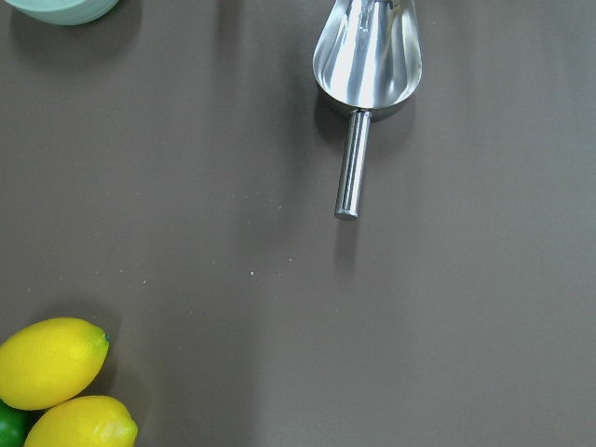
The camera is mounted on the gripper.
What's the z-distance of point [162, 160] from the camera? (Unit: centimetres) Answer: 41.0 centimetres
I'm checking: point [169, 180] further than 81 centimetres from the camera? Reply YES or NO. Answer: NO
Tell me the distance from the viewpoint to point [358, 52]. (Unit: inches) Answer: 16.0 inches
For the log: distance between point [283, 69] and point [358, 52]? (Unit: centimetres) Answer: 7.4 centimetres
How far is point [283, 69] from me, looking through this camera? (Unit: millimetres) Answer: 423 millimetres
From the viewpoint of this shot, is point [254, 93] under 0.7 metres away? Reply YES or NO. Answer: YES
